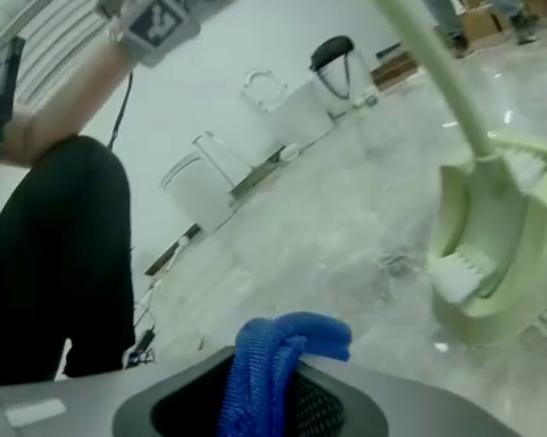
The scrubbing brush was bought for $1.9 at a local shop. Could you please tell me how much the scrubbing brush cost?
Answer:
$1.9
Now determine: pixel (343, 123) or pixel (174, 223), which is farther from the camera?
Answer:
Pixel (174, 223).
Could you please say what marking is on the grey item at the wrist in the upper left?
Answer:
A black-and-white square marker pattern
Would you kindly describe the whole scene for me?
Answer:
The view is tilted and shows a pale, glossy floor beside a white wall, with some light-coloured containers standing along it. A bright blue, fabric-like item is at the bottom, and a pale green brush-like tool with white bristles is on the right. On the left are someone's arm and a leg in black clothing, and there are brown boxes in the background.
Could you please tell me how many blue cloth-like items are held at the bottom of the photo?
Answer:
Just one
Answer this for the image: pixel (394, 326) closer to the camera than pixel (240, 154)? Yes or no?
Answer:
Yes.
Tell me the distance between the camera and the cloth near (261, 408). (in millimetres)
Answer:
Around 62 mm.
